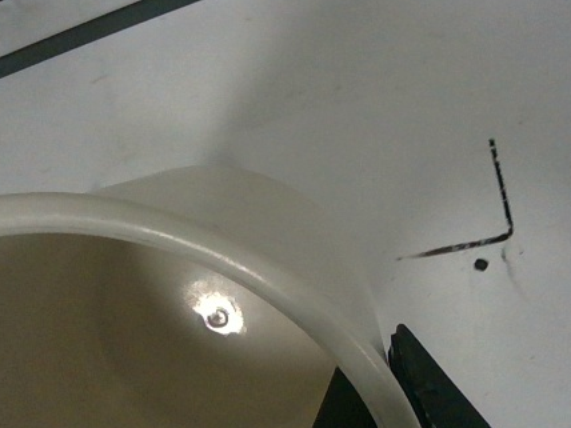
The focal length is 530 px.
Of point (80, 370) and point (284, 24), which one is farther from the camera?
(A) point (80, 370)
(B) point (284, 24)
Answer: (B) point (284, 24)
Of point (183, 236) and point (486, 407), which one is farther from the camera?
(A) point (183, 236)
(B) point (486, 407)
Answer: (B) point (486, 407)
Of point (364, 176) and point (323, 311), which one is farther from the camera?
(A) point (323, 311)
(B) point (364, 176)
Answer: (B) point (364, 176)
